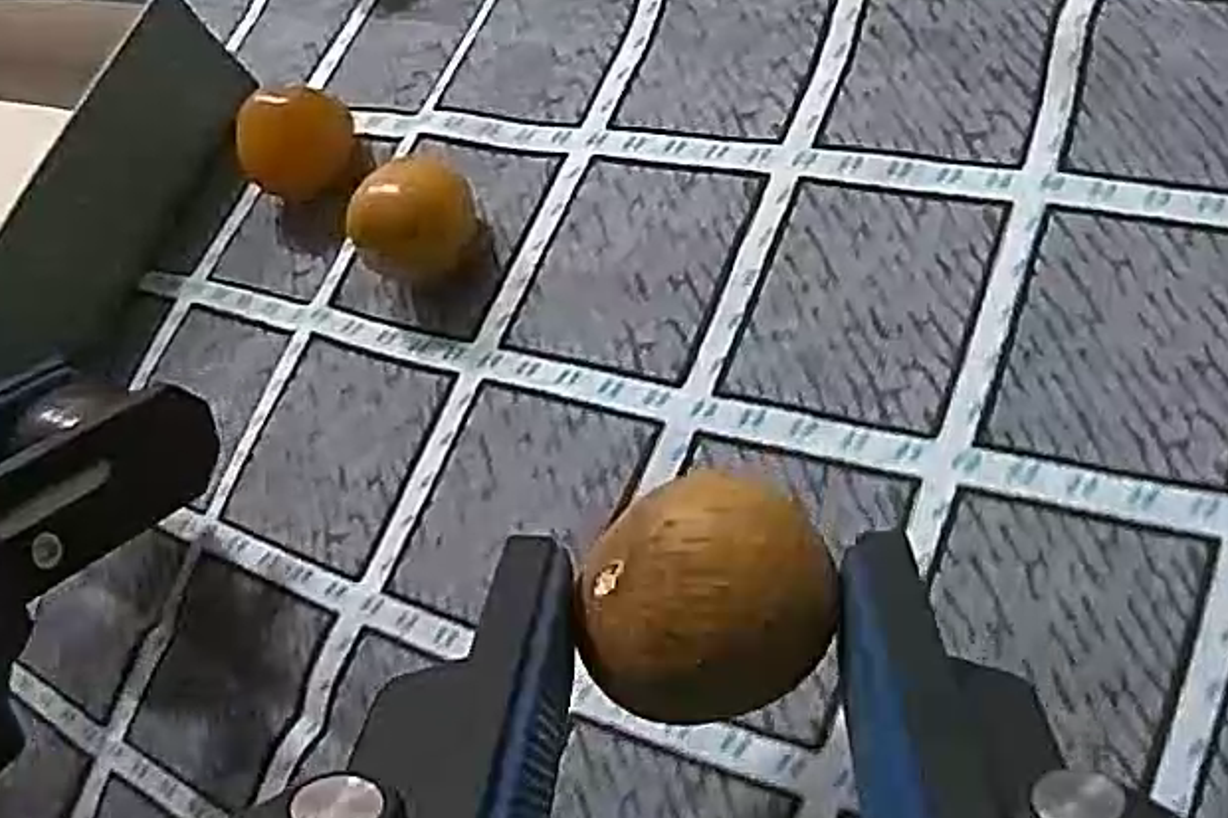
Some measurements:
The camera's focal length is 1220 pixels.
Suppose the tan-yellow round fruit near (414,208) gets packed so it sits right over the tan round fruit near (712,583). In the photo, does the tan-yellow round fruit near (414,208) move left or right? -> Right.
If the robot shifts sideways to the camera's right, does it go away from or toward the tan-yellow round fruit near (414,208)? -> Away from.
